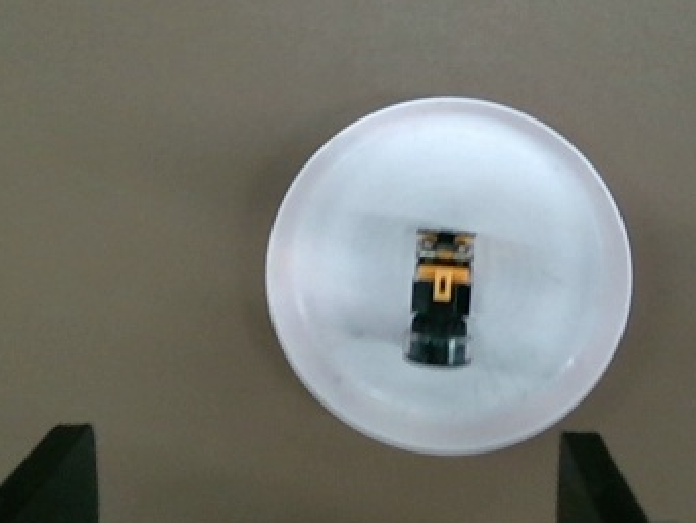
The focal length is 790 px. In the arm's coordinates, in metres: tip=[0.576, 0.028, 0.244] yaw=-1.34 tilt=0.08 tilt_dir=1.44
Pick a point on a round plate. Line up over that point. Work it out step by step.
Round plate: pixel (452, 164)
Going straight down, the gripper lands at: (399, 235)
Offset right in the picture ≈ 0.027 m
Offset up in the picture ≈ 0.038 m
Picture right, in the arm's axes = (cos(yaw), sin(yaw)) = (cos(-1.34), sin(-1.34)) = (0.229, -0.973)
Picture up, in the arm's axes = (-sin(yaw), cos(yaw)) = (0.973, 0.229)
Move = offset right × picture right + offset up × picture up = 0.027 × (0.229, -0.973) + 0.038 × (0.973, 0.229) = (0.043, -0.018) m
Target = tip + move = (0.576, 0.028) + (0.043, -0.018) = (0.619, 0.010) m
Distance to move = √(0.043² + (-0.018)²) = 0.047 m
Lined up before the move (within 0.02 m)? 0.047 ≥ 0.02, so no
